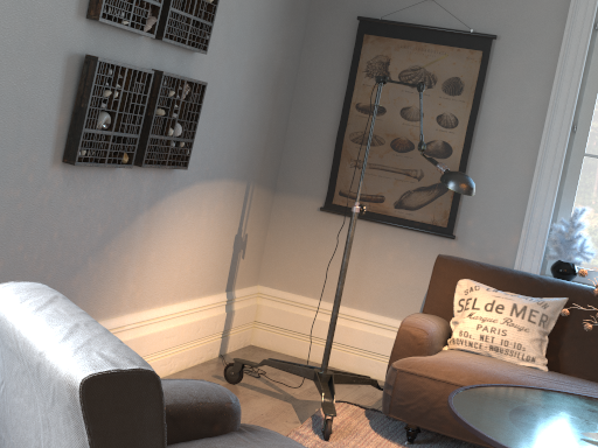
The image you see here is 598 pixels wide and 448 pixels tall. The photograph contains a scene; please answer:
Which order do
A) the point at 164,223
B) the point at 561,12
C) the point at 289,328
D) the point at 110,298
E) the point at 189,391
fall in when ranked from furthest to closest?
the point at 289,328, the point at 561,12, the point at 164,223, the point at 110,298, the point at 189,391

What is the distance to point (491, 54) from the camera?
5.75m

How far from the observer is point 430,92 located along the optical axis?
19.1 feet

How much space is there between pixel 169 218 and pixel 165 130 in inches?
21.6

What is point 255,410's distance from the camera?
4814mm

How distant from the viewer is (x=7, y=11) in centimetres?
331

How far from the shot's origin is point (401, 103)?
19.3ft

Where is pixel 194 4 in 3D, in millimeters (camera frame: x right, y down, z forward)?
(-454, -955, 4458)

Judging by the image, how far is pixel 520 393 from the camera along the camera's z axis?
3.99 m

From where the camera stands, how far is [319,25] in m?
6.05

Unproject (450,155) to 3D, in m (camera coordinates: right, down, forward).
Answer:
(0.83, -0.38, 5.80)

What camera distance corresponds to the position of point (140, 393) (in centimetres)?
203

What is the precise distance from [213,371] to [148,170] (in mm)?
1324

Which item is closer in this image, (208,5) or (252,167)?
(208,5)

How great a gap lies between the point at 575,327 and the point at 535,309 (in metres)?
0.23

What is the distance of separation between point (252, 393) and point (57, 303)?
2.74 metres

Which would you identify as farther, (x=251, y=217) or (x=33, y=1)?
(x=251, y=217)

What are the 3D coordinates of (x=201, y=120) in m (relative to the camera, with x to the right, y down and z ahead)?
(-0.47, -0.50, 4.94)

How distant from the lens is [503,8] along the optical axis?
225 inches

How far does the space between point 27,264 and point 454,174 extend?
5.81 ft

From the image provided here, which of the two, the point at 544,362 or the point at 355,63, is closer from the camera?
the point at 544,362

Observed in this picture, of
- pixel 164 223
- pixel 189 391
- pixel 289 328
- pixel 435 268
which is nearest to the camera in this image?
pixel 189 391

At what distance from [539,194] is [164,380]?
3.27 m
